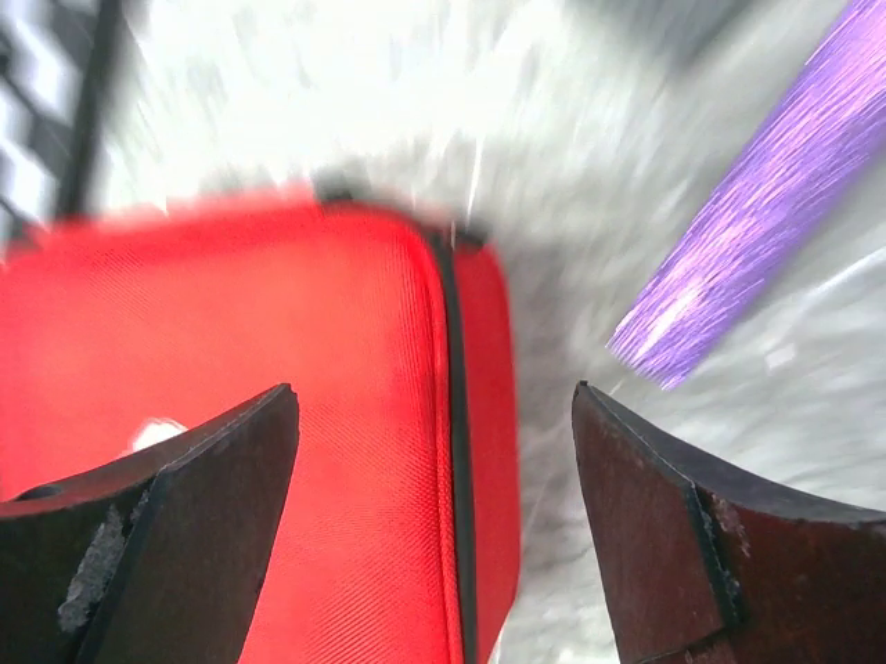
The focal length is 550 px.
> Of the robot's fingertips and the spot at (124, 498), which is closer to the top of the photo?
The robot's fingertips.
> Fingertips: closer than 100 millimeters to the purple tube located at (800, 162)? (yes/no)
No.
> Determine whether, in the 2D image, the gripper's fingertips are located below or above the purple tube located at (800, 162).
Below.
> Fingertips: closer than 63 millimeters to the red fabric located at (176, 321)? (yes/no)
No.
